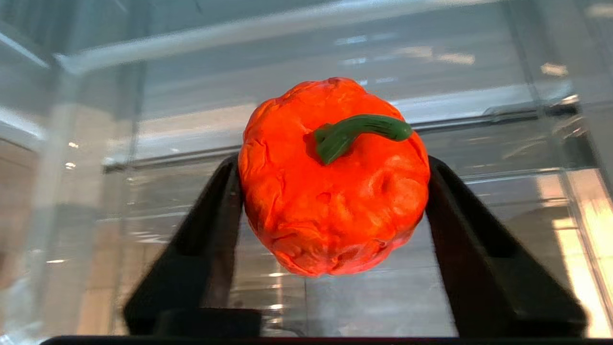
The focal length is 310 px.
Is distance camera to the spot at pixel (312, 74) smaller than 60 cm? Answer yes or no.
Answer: yes
